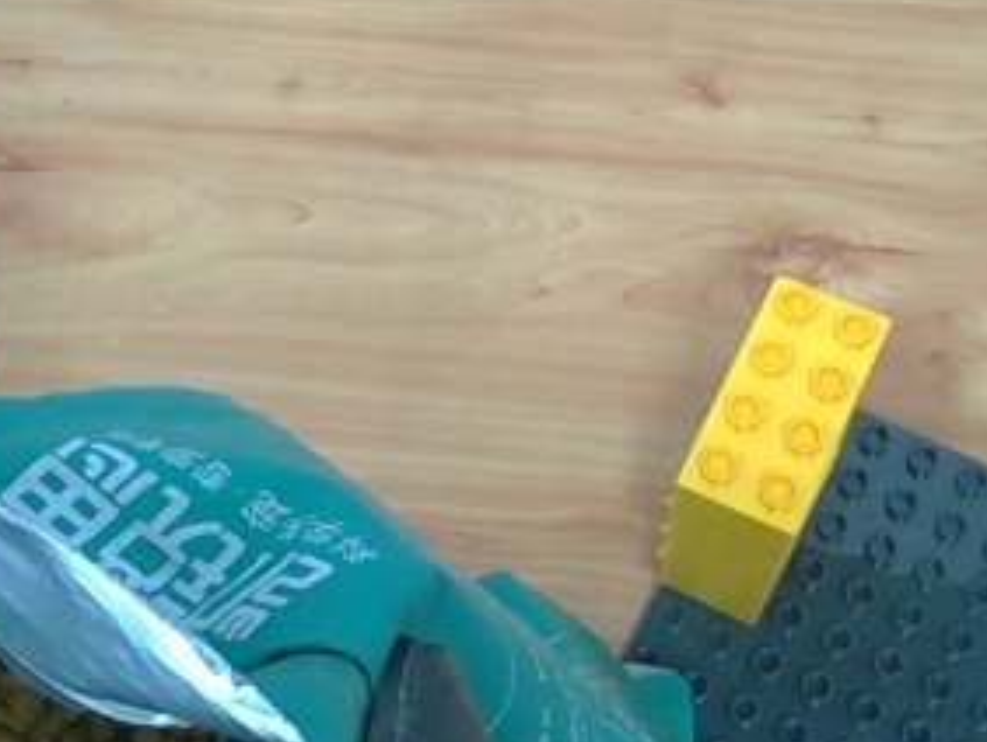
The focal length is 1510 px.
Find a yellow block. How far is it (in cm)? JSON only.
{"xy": [771, 435], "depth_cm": 37.8}
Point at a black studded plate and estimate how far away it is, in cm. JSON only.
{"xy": [894, 698], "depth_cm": 45.3}
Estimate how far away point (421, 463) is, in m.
0.502
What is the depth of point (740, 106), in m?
0.525
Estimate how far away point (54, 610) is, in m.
0.126
